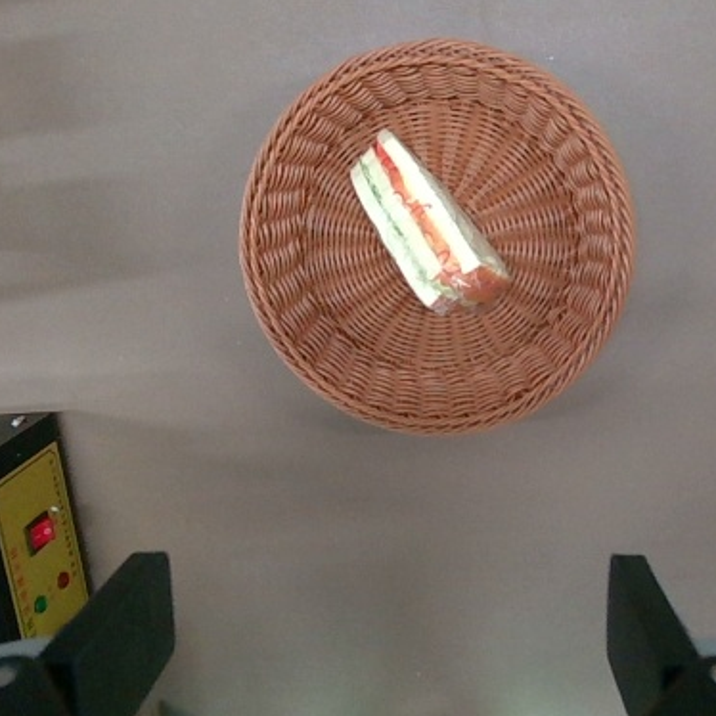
Q1. Along the approach axis only, how far from the fingertips to the sandwich, in meters?
A1. It's 0.348 m.

Q2. What's the end-effector-frame vertical offset between the gripper's line and the sandwich, in meters?
A2. That's 0.064 m up, gripper frame.

